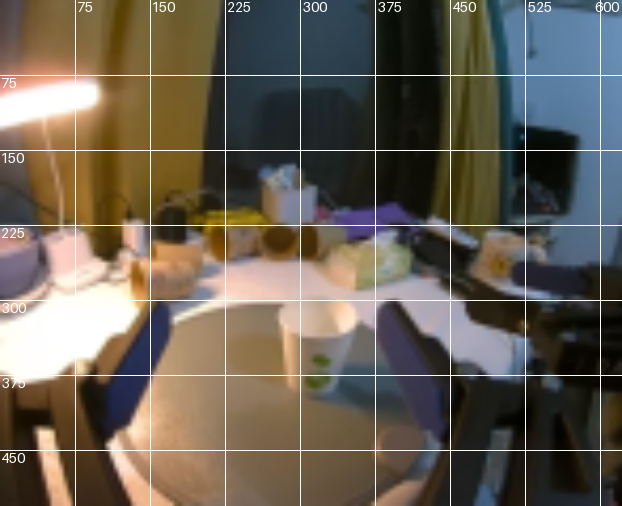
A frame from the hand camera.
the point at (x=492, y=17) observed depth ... 92.1 cm.
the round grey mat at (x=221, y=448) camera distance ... 22.7 cm.
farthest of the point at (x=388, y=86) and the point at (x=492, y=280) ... The point at (x=388, y=86).
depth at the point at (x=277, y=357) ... 35.0 cm.
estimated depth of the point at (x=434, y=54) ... 104.8 cm.
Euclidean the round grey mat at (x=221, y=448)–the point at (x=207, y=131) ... 60.3 cm.
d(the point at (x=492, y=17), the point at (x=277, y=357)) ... 148.4 cm.
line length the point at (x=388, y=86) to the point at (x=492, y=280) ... 95.4 cm.
